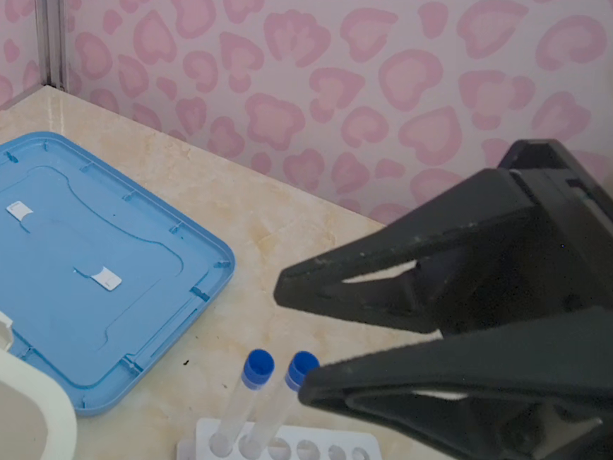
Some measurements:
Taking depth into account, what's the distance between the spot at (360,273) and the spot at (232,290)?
368 millimeters
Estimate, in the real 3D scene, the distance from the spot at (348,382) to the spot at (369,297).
49 millimeters
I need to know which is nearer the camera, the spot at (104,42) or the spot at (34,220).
The spot at (34,220)
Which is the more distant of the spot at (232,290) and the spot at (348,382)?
The spot at (232,290)
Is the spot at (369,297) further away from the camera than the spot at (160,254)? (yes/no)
No
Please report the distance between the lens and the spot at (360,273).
158 millimeters
